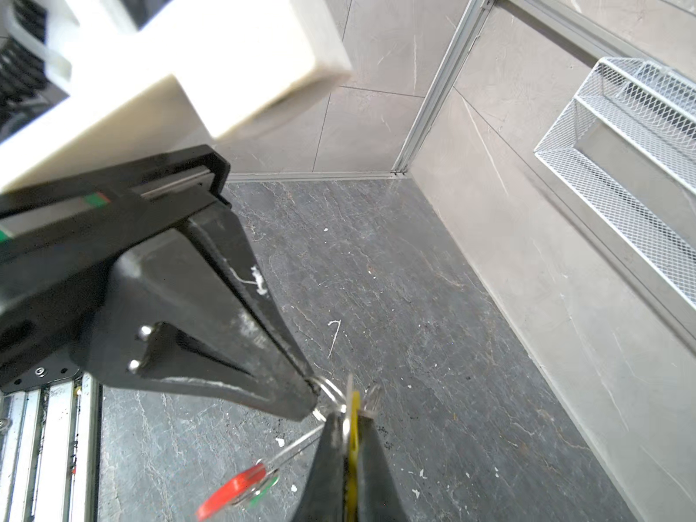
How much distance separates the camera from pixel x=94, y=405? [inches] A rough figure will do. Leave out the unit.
14
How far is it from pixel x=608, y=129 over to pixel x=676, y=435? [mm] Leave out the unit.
457
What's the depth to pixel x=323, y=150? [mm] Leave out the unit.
768
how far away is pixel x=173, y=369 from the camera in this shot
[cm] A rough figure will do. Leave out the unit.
12
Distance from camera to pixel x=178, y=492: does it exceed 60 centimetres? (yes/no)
No
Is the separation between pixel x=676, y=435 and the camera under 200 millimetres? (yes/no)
No
